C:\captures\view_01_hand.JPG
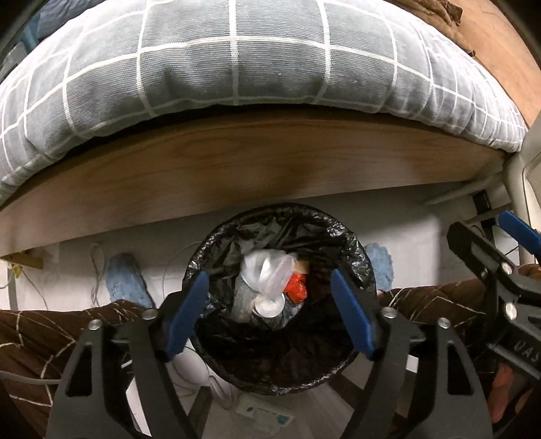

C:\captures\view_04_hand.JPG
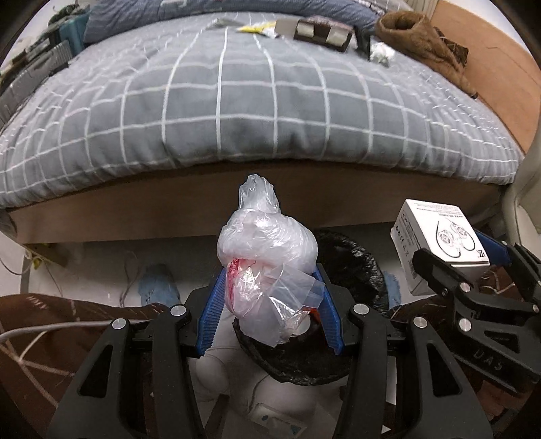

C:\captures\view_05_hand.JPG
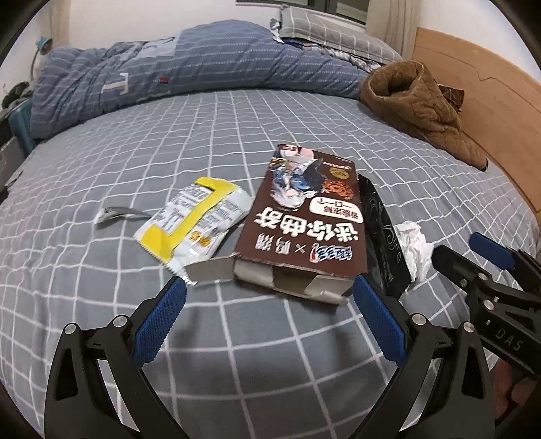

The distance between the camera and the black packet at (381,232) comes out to 148 mm.
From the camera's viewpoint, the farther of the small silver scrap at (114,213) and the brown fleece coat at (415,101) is the brown fleece coat.
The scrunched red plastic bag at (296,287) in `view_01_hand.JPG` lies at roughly 445 mm from the camera.
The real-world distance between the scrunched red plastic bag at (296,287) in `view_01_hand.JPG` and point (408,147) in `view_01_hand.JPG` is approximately 358 mm.
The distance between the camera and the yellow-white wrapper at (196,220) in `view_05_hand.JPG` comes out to 180 mm.
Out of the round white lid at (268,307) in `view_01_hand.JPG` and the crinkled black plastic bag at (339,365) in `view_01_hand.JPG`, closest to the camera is the crinkled black plastic bag.
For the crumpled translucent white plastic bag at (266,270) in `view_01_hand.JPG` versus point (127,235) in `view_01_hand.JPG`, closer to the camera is the crumpled translucent white plastic bag at (266,270) in `view_01_hand.JPG`.
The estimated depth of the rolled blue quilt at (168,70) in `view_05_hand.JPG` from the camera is 505 mm.
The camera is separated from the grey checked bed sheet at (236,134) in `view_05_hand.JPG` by 357 mm.
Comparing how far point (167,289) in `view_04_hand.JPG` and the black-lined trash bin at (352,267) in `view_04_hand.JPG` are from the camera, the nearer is the black-lined trash bin at (352,267) in `view_04_hand.JPG`.
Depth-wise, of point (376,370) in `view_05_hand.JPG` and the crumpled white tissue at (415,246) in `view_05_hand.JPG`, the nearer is point (376,370) in `view_05_hand.JPG`.
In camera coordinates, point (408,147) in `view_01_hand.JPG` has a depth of 204 mm.
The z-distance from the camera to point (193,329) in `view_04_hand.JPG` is 66 mm.
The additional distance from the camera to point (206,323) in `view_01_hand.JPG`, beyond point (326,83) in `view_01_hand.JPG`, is 167 mm.
